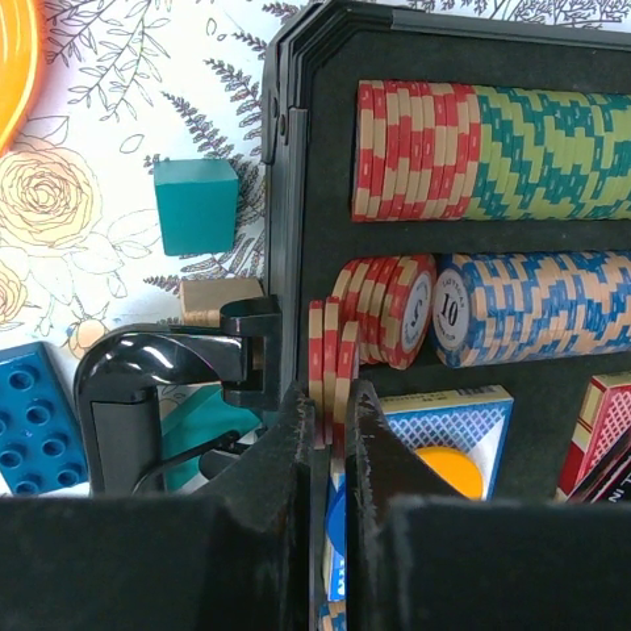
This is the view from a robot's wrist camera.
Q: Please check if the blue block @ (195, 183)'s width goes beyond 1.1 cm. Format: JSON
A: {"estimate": true}
